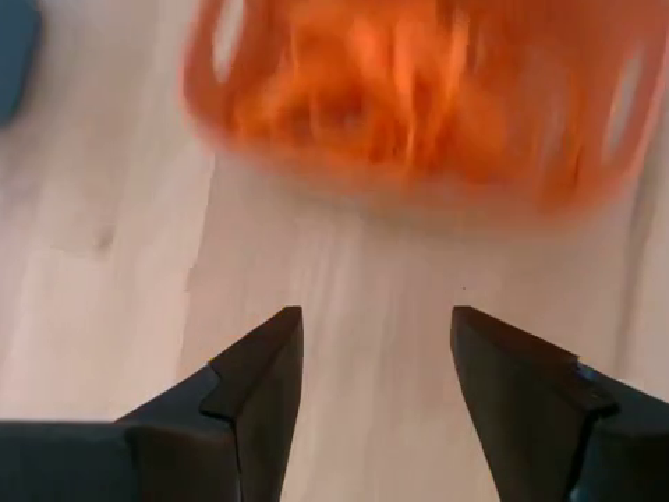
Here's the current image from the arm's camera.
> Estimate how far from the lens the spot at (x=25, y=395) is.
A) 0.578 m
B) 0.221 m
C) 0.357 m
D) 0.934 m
B
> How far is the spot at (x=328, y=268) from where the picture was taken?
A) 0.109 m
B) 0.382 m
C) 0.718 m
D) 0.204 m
D
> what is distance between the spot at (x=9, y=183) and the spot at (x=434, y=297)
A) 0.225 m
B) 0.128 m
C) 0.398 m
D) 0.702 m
A
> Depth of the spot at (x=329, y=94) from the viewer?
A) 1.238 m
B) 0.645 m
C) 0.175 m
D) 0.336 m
C
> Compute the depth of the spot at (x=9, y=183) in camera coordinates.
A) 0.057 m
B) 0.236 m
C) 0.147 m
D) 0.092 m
B
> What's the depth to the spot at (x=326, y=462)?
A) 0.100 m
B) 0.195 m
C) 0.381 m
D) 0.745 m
B
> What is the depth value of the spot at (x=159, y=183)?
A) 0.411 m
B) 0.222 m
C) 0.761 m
B
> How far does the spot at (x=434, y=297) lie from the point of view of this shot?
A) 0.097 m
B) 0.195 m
B
